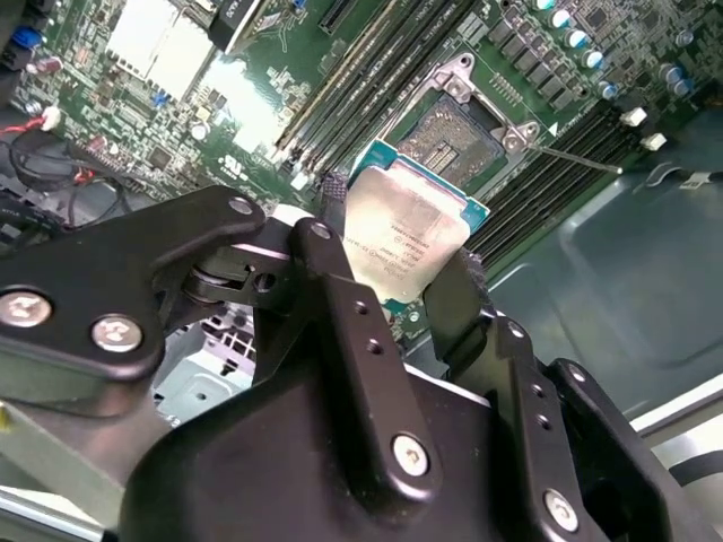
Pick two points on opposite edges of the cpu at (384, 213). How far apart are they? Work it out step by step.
Physical size ≈ 4.2 cm
Edges: (349, 184), (444, 264)
Size in pixels = √((444 − 349)² + (264 − 184)²) = 124 px
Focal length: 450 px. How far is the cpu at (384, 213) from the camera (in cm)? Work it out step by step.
Depth = focal length × physical size ÷ size in pixels = 450 × 4.2 ÷ 124 = 15.2 cm
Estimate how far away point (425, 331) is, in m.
0.346
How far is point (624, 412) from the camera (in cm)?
18.3
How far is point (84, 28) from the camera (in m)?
0.239
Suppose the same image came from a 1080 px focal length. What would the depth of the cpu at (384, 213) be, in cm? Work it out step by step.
Depth = focal length × physical size ÷ size in pixels = 1080 × 4.2 ÷ 124 = 36.6 cm
